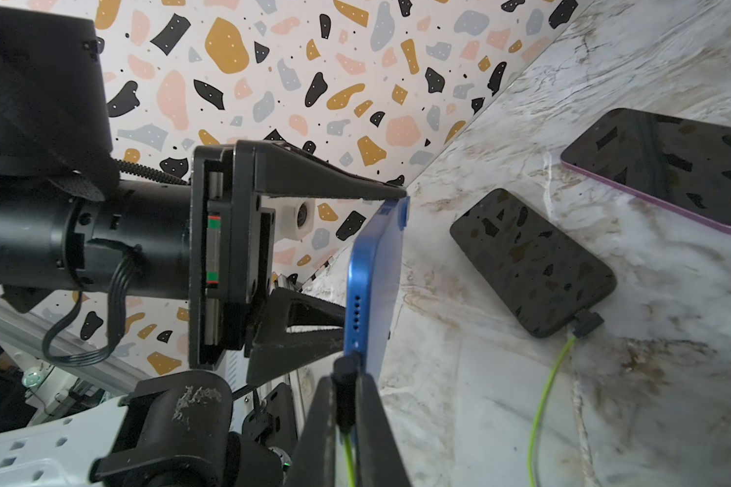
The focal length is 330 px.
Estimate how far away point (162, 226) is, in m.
0.15
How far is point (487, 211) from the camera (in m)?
0.34
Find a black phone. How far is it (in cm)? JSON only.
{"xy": [530, 265], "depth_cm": 27.3}
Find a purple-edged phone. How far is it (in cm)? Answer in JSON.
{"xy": [697, 167], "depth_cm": 23.5}
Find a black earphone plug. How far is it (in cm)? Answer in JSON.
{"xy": [345, 378], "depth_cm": 8.8}
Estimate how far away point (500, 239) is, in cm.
31.0
